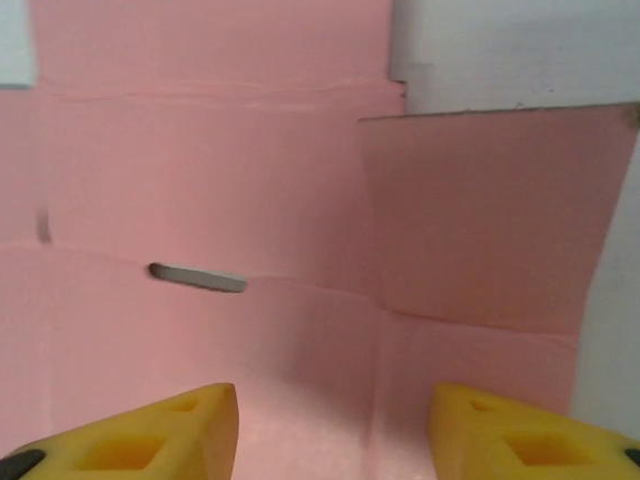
**Estimate depth: point (x=350, y=46). (Unit: millimetres) A rough figure will do. Answer in a sentence.**
The camera's distance to point (x=350, y=46) comes out to 94 mm.

**How much distance separates the camera from point (x=6, y=7)? (Unit: millimetres) A rough figure will do. Answer in a sentence.**
Looking through the camera, point (x=6, y=7) is about 133 mm away.

**Which is closest to the camera between point (x=281, y=300) and point (x=137, y=468)? Answer in a sentence.**
Of point (x=281, y=300) and point (x=137, y=468), the camera is closer to point (x=137, y=468).

**Find the distance between point (x=485, y=0) and the camera. (Unit: millimetres) A rough figure will do. Answer in a sentence.**
The depth of point (x=485, y=0) is 82 mm.

